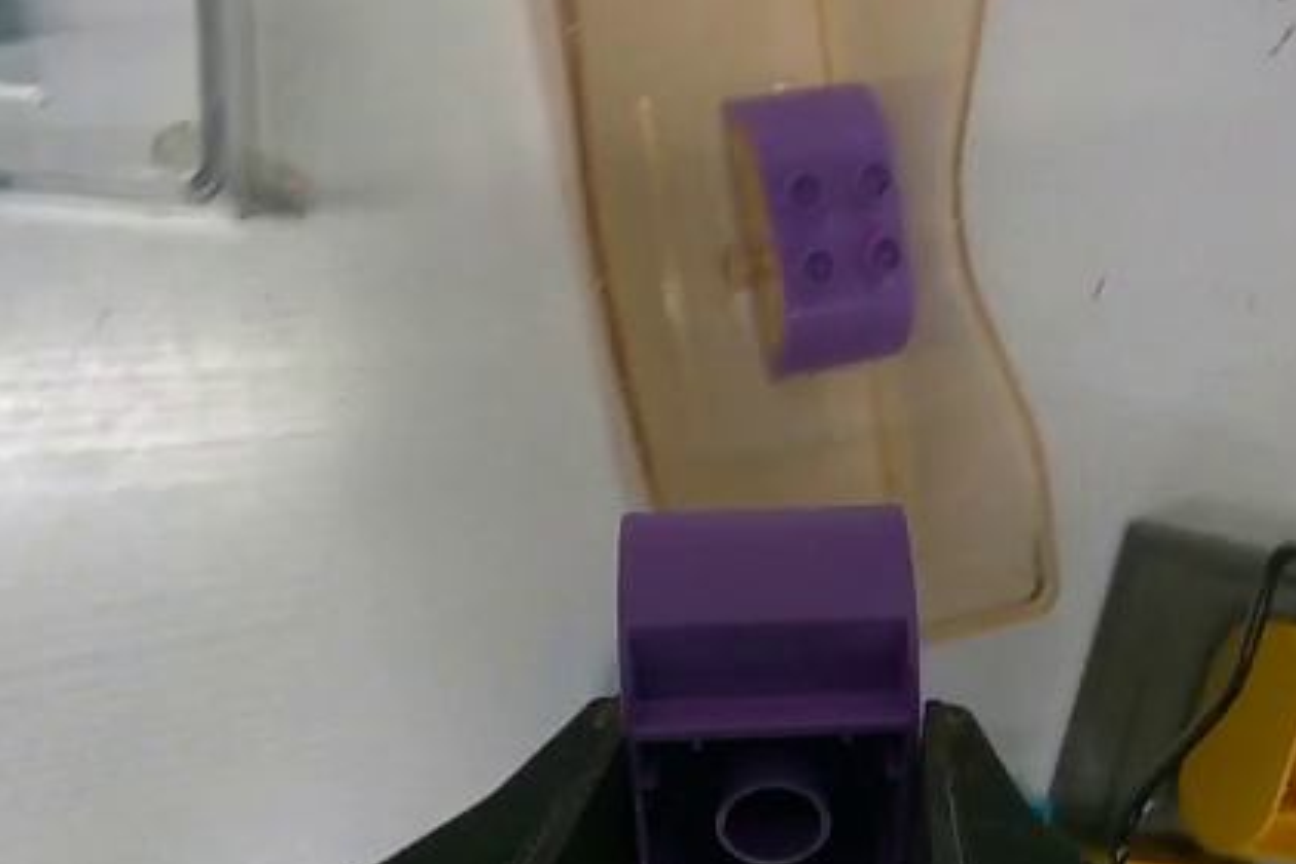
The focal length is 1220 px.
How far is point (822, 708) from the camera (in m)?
0.13
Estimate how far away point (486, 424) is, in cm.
27.2
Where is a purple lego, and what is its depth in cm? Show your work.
Location: (766, 621)
Edges: (629, 736), (919, 726)
Size in pixels = √((919 - 629)² + (736 - 726)²) = 290 px
True size ≈ 3.0 cm
Distance = focal length × true size / size in pixels = 1220 × 3.0 / 290 = 12.6 cm
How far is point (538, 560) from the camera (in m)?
0.28
